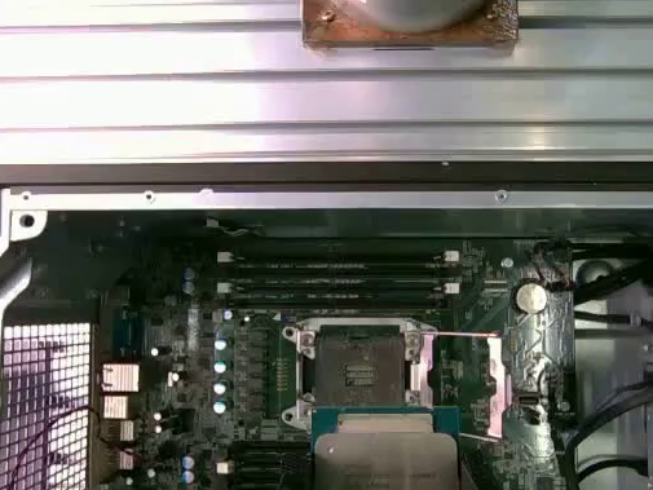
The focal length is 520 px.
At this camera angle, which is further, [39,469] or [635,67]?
[635,67]

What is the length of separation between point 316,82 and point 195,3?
11.0 centimetres

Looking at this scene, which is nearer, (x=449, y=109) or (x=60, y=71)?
(x=449, y=109)

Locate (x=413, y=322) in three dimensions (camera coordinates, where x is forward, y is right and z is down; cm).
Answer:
(33.5, 5.7, 5.1)

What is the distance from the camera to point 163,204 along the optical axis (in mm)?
206

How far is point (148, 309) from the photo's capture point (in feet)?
1.16

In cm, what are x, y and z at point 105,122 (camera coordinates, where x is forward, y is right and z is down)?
(39.1, -16.3, -9.0)

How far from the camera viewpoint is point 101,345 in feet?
1.07

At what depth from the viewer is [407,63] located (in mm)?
381

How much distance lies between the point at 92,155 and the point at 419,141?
0.24 metres

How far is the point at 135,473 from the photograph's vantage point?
1.096ft

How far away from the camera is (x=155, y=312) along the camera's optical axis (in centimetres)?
35.3

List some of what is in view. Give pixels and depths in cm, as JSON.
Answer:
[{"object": "cpu cover", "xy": [486, 382], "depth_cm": 32.9}]

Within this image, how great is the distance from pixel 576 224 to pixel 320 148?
0.598 ft

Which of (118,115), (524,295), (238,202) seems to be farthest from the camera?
(118,115)

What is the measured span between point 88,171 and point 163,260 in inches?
6.08

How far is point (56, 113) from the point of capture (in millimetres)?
395

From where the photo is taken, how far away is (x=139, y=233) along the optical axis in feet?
1.05
